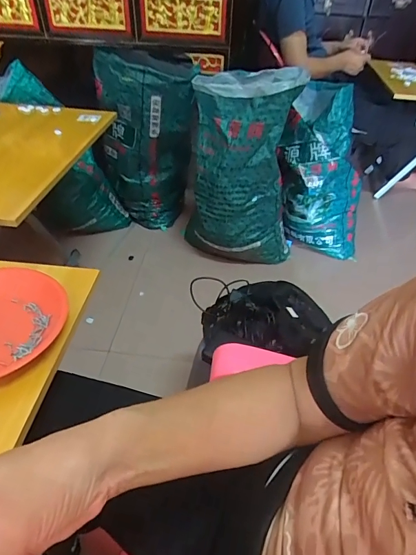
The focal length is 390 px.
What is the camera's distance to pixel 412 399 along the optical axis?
26.4 centimetres

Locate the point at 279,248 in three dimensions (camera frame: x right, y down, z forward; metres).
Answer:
(0.249, -0.100, 1.346)

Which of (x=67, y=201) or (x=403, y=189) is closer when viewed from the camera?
(x=67, y=201)

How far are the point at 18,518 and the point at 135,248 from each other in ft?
3.997

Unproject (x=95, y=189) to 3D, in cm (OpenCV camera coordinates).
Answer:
(-39.8, -31.3, 136.3)

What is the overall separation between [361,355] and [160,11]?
3.652 feet

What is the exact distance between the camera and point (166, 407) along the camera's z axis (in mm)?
293

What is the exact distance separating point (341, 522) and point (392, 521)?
0.050 meters

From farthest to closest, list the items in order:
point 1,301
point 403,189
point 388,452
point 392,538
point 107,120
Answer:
1. point 403,189
2. point 107,120
3. point 1,301
4. point 388,452
5. point 392,538

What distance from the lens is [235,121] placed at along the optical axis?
1.025 m

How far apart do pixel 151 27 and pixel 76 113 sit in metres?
0.314

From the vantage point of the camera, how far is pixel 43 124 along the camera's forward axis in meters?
1.074

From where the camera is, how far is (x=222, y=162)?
1.086 meters

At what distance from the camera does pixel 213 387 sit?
337mm

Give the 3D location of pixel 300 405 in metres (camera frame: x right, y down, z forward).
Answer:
(0.084, 0.116, 0.350)

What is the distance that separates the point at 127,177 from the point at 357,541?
1.283 meters

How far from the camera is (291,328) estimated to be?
69.3cm

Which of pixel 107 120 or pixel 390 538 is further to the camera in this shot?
pixel 107 120

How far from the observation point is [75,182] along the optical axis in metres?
1.311

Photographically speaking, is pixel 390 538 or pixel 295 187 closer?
pixel 390 538

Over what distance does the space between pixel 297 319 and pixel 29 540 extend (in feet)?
1.867

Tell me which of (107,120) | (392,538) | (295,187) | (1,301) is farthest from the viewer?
(295,187)

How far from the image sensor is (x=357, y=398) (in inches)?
11.71
